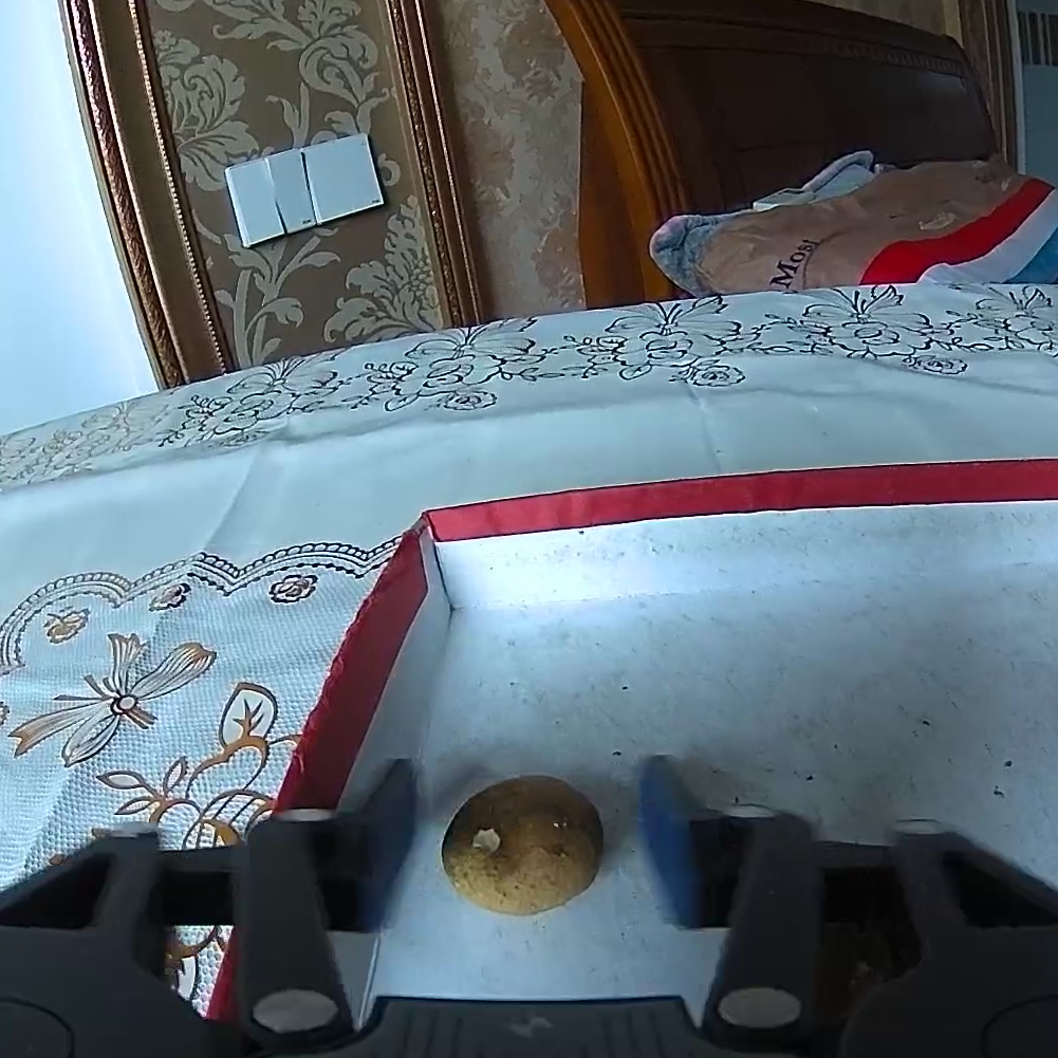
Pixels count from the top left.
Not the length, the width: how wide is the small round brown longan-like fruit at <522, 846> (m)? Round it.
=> 0.03
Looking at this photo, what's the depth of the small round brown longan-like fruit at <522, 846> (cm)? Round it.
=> 14
